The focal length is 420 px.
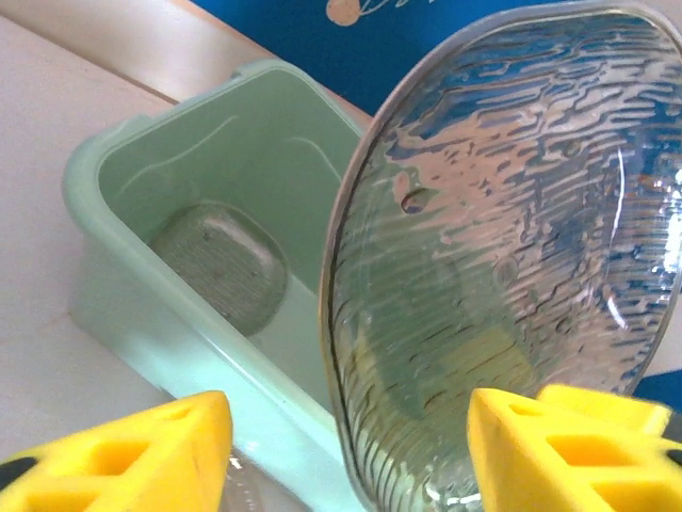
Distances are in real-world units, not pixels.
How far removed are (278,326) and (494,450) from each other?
0.405 metres

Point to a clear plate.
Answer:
[501,245]

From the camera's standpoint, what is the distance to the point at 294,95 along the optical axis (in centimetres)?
37.9

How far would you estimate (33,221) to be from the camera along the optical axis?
0.364 m

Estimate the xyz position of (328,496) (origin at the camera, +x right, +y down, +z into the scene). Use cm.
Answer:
(-1.1, 20.9, 36.2)

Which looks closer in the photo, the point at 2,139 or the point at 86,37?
the point at 2,139

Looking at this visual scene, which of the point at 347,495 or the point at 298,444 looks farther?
the point at 347,495

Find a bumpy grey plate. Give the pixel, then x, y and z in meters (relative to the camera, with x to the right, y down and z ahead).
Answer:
(218, 267), at (-0.132, 0.013, 0.450)

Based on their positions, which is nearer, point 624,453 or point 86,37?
point 624,453

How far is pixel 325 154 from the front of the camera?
41.1 centimetres

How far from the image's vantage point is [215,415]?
0.085 metres

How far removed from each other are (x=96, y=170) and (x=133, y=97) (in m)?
0.330

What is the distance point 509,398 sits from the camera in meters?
0.085

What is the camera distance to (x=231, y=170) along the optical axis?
0.432m

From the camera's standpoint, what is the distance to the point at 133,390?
35.2cm

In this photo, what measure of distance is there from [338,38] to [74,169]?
0.349m

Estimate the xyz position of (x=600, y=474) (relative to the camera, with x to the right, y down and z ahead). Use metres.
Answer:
(0.036, 0.031, 0.058)

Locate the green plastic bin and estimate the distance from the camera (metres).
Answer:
(128, 181), 0.266 metres

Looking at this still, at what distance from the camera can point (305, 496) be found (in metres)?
0.390

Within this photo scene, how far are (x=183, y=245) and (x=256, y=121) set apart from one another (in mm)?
150
